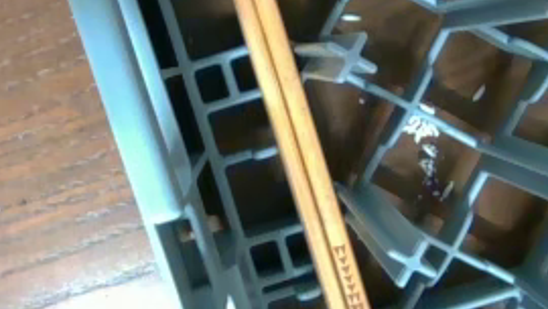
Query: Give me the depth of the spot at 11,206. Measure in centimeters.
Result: 25.2 cm
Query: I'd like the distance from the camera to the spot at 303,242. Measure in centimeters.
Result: 24.7 cm
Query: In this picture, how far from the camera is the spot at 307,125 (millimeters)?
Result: 232 mm
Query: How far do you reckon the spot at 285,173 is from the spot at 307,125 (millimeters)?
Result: 26 mm
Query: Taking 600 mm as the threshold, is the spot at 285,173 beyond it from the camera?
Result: No
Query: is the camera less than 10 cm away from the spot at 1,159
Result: No
